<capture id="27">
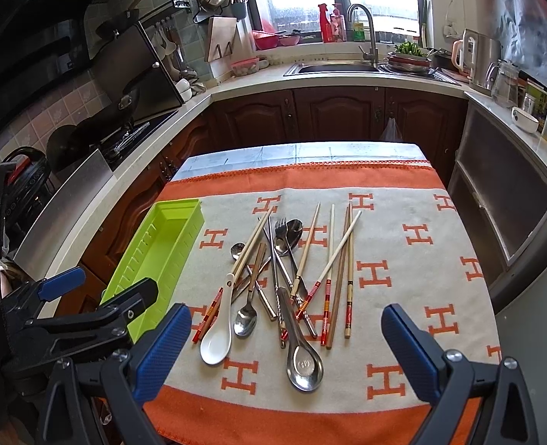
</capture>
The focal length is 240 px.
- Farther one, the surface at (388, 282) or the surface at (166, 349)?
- It would be the surface at (388, 282).
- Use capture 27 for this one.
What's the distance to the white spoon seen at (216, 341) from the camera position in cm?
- Close to 26.9cm.
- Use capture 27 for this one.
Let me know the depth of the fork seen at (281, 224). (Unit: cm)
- The fork seen at (281, 224) sits about 39.8cm away.
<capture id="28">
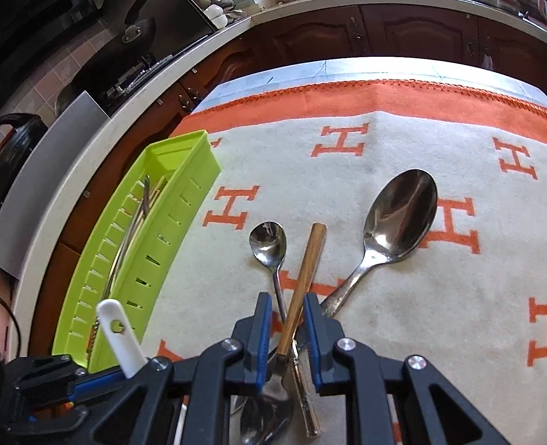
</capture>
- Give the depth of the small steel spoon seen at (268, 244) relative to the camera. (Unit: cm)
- I'd estimate 16.1cm.
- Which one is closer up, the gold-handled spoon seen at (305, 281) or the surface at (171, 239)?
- That's the gold-handled spoon seen at (305, 281).
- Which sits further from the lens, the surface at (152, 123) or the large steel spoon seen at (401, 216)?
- That would be the surface at (152, 123).
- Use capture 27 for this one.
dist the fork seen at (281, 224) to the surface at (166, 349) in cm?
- 32.4cm
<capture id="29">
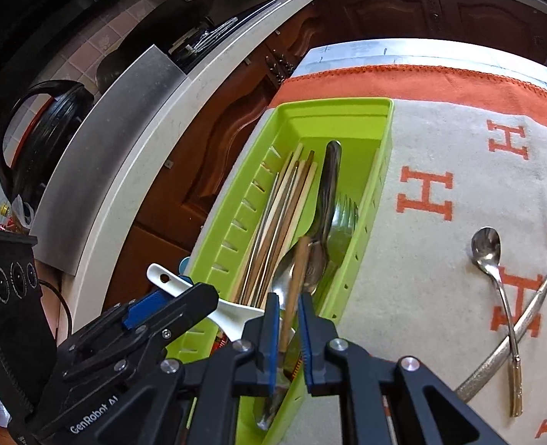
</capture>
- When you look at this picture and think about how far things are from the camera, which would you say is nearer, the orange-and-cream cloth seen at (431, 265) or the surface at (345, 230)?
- Looks like the orange-and-cream cloth seen at (431, 265).
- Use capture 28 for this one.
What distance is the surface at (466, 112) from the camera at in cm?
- Looks like 16.3cm.
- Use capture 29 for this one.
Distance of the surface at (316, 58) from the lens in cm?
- Depth: 34.0cm.
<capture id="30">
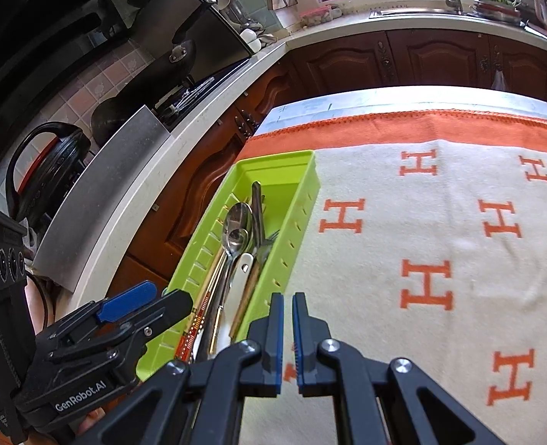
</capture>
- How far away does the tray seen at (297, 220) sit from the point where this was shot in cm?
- Looks like 23.1cm.
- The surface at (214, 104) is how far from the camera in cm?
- Close to 44.0cm.
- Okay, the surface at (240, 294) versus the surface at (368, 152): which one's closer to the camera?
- The surface at (240, 294) is the nearer one.
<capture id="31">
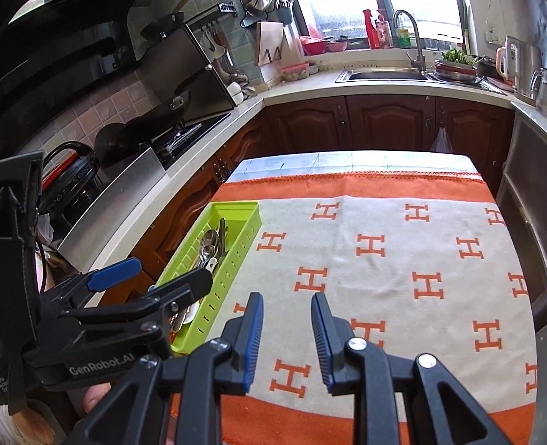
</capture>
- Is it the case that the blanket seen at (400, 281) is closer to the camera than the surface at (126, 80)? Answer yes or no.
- yes
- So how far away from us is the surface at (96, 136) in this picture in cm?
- 74.4cm or so.
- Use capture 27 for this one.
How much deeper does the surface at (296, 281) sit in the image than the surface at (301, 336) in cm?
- The surface at (296, 281) is 5.1cm farther back.
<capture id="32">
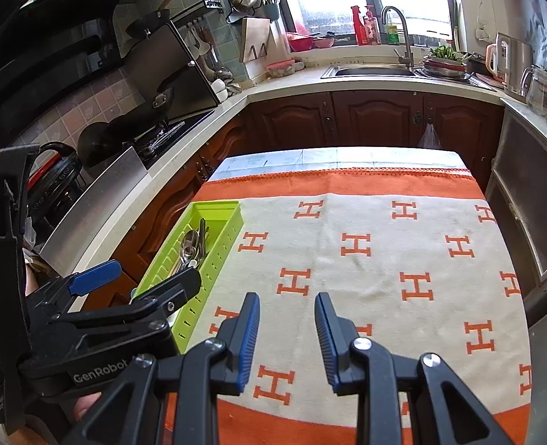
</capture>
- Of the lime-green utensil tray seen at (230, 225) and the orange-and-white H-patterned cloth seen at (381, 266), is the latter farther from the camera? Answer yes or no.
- no
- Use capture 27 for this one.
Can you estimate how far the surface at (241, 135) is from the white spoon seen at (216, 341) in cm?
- 91.9cm or so.
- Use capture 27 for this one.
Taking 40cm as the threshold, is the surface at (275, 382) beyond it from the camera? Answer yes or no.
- no
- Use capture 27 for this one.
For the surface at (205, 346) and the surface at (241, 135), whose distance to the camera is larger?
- My answer is the surface at (241, 135).
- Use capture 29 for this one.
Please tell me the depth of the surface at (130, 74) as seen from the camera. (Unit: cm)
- Approximately 24.2cm.
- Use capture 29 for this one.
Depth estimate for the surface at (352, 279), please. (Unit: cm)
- The camera is 14.9cm from the surface at (352, 279).
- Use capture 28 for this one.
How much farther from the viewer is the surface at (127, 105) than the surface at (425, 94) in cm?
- Roughly 13.5cm farther from the camera.
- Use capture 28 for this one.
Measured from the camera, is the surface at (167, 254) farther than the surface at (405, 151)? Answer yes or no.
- yes
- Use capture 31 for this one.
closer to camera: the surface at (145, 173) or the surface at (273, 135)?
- Pretty sure it's the surface at (145, 173).
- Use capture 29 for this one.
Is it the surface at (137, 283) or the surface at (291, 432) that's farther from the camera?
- It would be the surface at (137, 283).
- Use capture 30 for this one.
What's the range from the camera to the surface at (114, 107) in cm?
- 66.8cm or so.
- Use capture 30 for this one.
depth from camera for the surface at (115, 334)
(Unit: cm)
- Depth: 9.0cm.
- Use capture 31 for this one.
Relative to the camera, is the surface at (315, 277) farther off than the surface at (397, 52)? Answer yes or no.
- no
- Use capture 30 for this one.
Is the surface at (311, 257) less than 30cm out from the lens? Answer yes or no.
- yes
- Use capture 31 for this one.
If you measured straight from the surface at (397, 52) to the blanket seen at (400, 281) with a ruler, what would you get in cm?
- 132.9cm or so.
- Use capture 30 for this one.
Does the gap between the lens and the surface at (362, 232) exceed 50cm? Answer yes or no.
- no
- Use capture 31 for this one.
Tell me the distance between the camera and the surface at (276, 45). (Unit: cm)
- It's roughly 98.2cm from the lens.
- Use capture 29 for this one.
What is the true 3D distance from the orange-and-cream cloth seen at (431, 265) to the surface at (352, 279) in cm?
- 5.8cm or so.
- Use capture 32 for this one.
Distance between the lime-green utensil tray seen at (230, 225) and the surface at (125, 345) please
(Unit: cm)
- The distance is about 32.7cm.
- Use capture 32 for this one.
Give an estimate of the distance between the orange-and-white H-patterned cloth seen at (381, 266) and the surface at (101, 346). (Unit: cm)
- 32.7cm or so.
